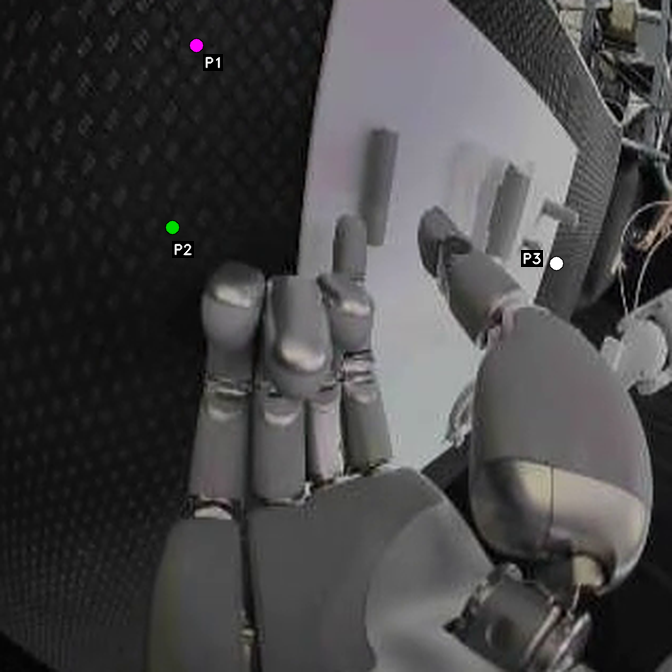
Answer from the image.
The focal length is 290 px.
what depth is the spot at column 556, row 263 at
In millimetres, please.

Along the camera's viewing axis, the spot at column 556, row 263 is 369 mm out.

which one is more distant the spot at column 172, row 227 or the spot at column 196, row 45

Of the spot at column 172, row 227 and the spot at column 196, row 45, the one with the larger depth is the spot at column 172, row 227.

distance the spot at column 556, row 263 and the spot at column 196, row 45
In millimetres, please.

Measured in 3D, the distance from the spot at column 556, row 263 to the spot at column 196, row 45 is 511 mm.

